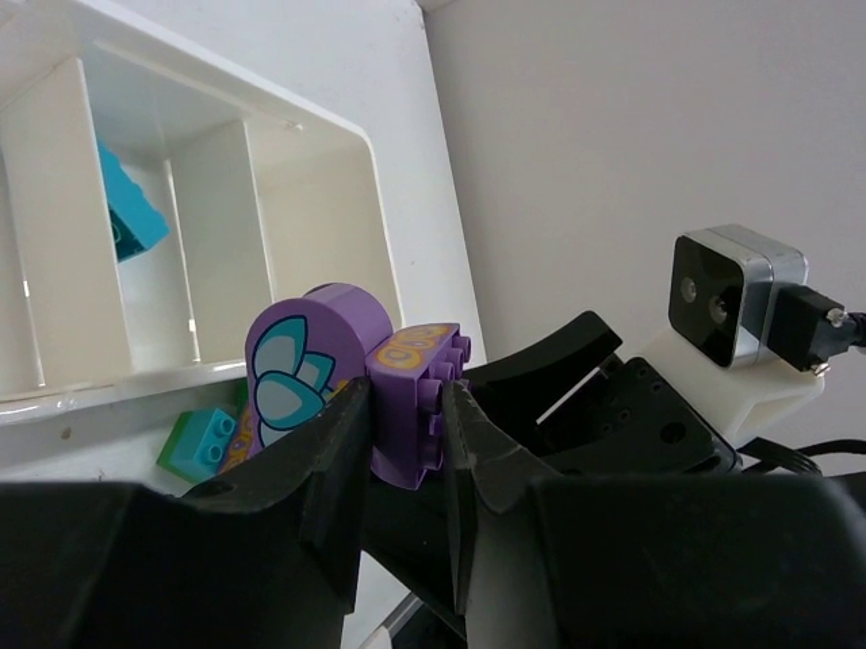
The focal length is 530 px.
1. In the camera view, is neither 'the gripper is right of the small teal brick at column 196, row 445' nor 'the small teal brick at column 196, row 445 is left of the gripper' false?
yes
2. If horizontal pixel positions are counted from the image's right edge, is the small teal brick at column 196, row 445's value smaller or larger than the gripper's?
larger
